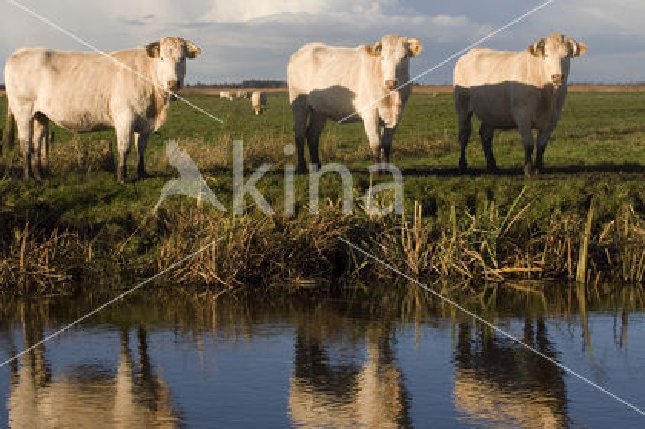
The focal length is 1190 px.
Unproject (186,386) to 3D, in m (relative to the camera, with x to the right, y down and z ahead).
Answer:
(-1.32, 1.67, 11.63)

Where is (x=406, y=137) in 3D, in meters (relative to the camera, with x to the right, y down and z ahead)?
(2.57, -2.36, 36.65)

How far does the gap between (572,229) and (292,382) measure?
23.4 feet

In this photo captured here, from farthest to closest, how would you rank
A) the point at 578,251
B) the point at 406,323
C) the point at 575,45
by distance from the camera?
the point at 575,45
the point at 578,251
the point at 406,323

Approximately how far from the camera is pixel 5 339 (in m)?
13.8

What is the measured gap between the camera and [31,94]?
20.5 metres

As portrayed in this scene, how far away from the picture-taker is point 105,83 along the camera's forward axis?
1980 cm

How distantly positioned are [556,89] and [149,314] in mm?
9848

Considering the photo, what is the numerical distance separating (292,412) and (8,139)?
13.3m

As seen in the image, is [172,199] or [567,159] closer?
[172,199]

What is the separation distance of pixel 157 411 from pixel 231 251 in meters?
6.19

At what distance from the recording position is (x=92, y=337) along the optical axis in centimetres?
1381

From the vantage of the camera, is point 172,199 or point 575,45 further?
point 575,45

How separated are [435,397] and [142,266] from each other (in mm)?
7016

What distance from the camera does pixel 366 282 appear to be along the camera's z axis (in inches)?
684

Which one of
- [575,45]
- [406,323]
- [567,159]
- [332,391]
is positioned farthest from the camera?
[567,159]

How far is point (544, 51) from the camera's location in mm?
21245

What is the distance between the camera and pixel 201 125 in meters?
52.1

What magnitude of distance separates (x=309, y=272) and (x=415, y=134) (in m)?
25.3

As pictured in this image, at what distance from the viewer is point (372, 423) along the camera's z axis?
10345 mm

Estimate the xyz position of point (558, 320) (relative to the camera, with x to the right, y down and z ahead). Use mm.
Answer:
(2874, 1291, 14708)

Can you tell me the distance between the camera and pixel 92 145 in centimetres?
2430
